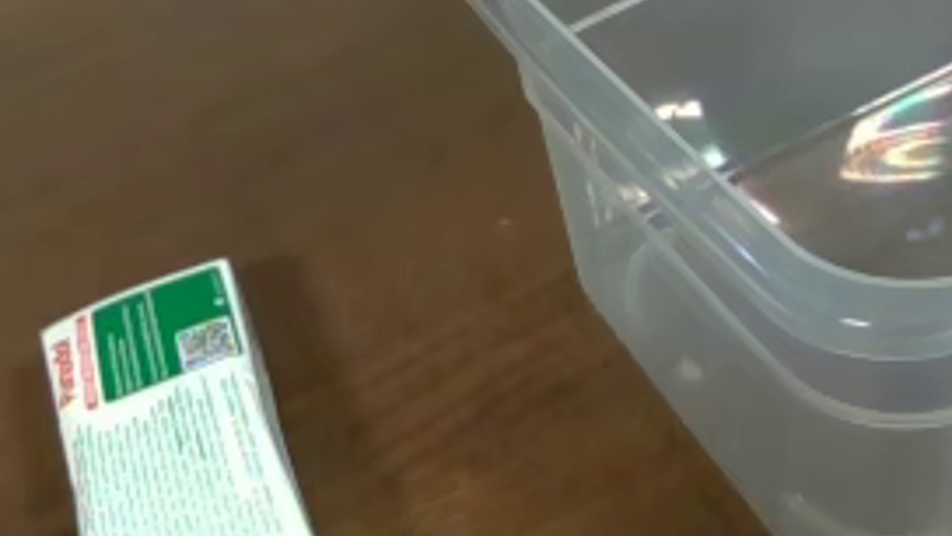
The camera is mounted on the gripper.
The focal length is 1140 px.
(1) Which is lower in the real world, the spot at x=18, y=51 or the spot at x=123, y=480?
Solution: It's the spot at x=18, y=51.
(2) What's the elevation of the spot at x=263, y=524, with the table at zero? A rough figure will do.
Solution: It's 1 inch up.
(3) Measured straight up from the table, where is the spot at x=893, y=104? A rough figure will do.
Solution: Its height is 0 inches.
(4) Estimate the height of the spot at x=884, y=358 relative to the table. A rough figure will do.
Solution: Its height is 3 inches.
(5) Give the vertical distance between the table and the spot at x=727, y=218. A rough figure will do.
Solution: It's 4 inches up.
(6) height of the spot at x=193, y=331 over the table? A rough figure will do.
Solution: Its height is 1 inch.
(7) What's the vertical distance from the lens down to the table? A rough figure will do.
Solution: It's 9 inches up.
